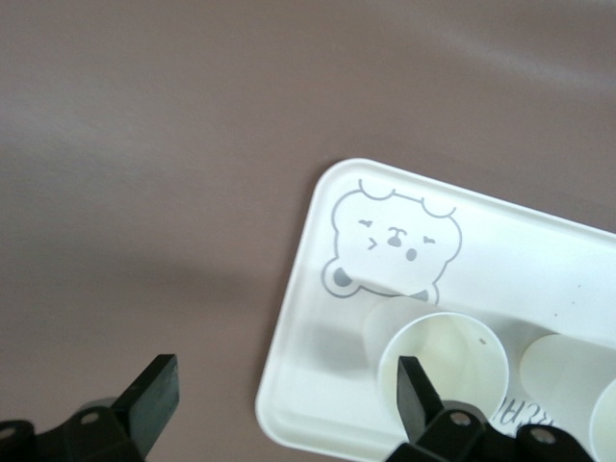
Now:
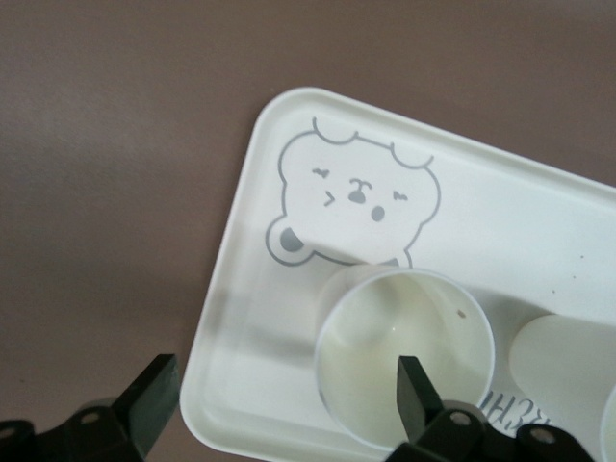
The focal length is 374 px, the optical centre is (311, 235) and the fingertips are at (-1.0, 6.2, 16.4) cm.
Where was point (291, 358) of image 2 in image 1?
[343, 371]
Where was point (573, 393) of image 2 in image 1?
[571, 399]
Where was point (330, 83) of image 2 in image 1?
[373, 151]
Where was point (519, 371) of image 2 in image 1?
[528, 380]
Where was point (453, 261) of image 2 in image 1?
[473, 291]
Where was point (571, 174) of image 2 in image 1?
[570, 221]
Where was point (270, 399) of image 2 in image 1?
[327, 405]
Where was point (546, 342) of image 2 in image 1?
[549, 358]
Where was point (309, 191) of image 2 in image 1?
[356, 237]
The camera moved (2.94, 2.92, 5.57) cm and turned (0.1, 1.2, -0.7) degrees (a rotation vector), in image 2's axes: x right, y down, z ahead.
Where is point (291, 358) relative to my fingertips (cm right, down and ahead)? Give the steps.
Same point in image 1: (343, 371)
Lens distortion: small
Corrected for the turn = (343, 371) rotated by (-0.1, -1.2, 0.7) degrees = (333, 372)
Parallax in x = 333 − 291 = 42 px
Pixels from centre = 333 − 311 = 22 px
Depth = (focal length × move right − pixels from centre × move ahead) ÷ parallax = (374 × 2.94 − 22 × 5.57) ÷ 42 = (1099.56 − 122.54) ÷ 42 = 977.02 ÷ 42 = 23.3 cm
Right of the camera = (x − centre x) × depth ÷ focal length = (291 − 311) × 23.3 ÷ 374 = -1.2 cm
Down from the camera = (y − centre y) × depth ÷ focal length = (358 − 235) × 23.3 ÷ 374 = 7.7 cm
From the fingertips = (right, down, depth) − fingertips = (-1.2, 7.7, 23.3) − (-1.0, 6.2, 16.4) = (-0.2, 1.5, 6.9) cm
Between the fingers? no
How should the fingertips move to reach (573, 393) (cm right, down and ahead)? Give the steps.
Same point in image 1: (571, 399)
Lens distortion: small
Corrected for the turn = (571, 399) rotated by (-0.1, -1.2, 0.7) degrees = (558, 401)
Parallax in x = 558 − 573 = -15 px
Pixels from centre = 558 − 311 = 247 px
Depth = (focal length × move right − pixels from centre × move ahead) ÷ parallax = (374 × 2.94 − 247 × 5.57) ÷ (-15) = (1099.56 − 1375.79) ÷ (-15) = -276.23 ÷ (-15) = 18.4 cm
Right of the camera ≈ 13.1 cm
Down from the camera ≈ 7.9 cm
From the fingertips = (right, down, depth) − fingertips = (13.1, 7.9, 18.4) − (-1.0, 6.2, 16.4) = (14.1, 1.7, 2.0) cm
Between the fingers? no
